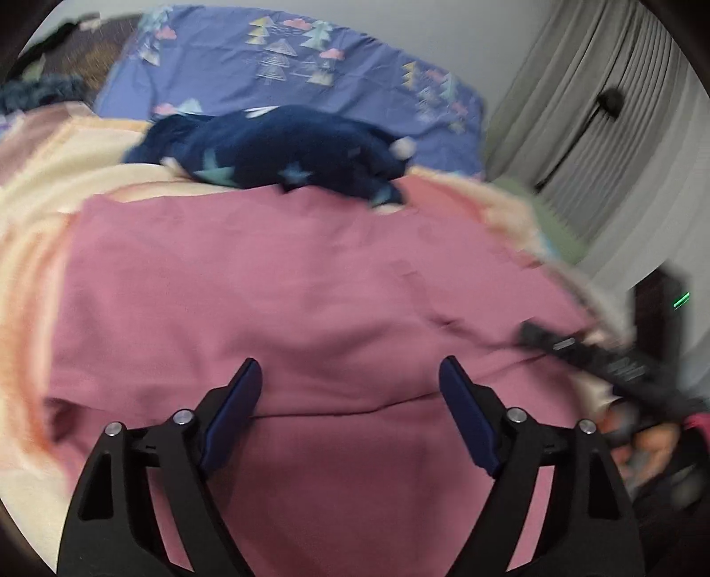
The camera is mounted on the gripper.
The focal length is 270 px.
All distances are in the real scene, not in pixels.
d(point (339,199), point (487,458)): 22.2 centimeters
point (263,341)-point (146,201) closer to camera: point (263,341)
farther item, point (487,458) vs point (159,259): point (159,259)
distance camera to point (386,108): 83.8 centimeters
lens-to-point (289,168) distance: 21.3 centimeters
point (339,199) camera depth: 23.4 centimeters
